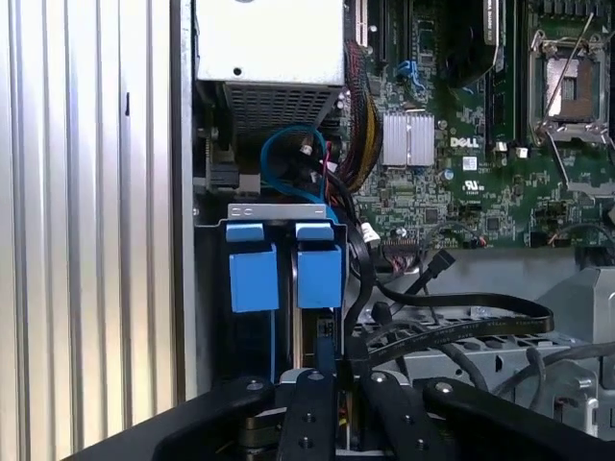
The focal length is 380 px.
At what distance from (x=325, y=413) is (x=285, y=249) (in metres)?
0.095

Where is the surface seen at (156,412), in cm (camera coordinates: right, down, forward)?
(-12.8, 15.0, 31.7)

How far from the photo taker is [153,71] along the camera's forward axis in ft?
1.023

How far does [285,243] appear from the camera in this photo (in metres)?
0.178

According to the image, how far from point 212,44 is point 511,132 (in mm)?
249

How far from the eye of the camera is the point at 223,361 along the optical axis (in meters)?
0.289

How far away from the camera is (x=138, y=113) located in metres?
0.310

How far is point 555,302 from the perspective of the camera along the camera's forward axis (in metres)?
0.288

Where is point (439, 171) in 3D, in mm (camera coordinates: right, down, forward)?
(112, -54, 322)

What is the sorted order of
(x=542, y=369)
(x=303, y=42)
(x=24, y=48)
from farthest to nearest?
(x=24, y=48), (x=542, y=369), (x=303, y=42)

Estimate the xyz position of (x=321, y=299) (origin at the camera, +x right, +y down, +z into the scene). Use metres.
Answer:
(0.006, 0.029, 0.173)

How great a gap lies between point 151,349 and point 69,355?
63 mm

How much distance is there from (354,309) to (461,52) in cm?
20.2

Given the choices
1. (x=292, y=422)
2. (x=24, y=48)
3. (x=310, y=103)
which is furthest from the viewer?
(x=24, y=48)

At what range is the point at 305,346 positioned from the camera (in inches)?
7.04

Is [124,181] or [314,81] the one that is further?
[124,181]

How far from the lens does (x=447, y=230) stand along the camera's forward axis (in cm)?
32.5

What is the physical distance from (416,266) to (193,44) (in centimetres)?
23.9

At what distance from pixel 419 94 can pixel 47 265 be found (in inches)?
13.09

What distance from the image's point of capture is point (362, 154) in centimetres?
24.2

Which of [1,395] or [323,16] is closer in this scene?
[323,16]

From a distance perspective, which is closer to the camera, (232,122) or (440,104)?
(232,122)

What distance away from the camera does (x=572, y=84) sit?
0.333 m
